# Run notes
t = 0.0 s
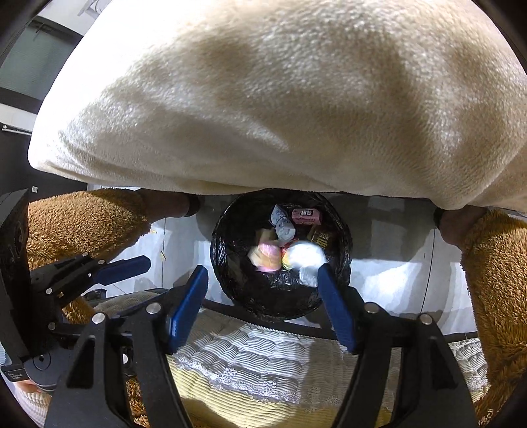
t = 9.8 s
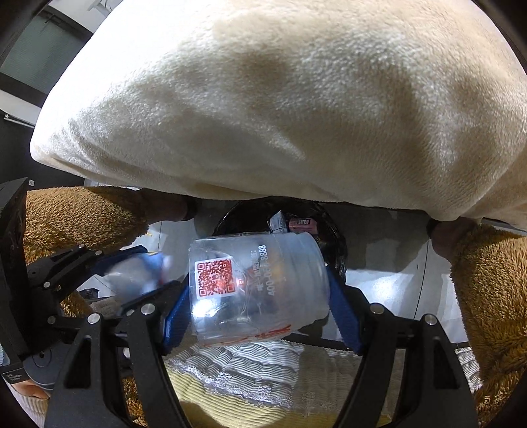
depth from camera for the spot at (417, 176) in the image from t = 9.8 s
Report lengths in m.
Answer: 0.073 metres from the camera.
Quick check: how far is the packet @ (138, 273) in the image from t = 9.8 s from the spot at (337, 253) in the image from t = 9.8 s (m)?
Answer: Close to 0.308 metres.
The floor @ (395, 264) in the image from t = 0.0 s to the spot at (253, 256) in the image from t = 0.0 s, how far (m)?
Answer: I'd say 0.331 metres.
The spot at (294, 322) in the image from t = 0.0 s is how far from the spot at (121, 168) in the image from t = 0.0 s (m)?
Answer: Somewhere around 0.474 metres.
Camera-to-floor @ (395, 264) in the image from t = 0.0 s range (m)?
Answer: Estimated at 0.378 metres.
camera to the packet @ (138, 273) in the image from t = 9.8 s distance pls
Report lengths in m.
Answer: Maybe 0.136 metres.
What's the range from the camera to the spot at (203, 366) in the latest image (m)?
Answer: 0.227 metres, roughly.
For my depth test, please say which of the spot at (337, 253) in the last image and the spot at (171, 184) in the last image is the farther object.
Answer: The spot at (337, 253) in the last image is further.
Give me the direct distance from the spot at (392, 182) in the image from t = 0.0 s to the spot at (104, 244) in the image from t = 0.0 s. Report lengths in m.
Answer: They're about 0.370 metres apart.
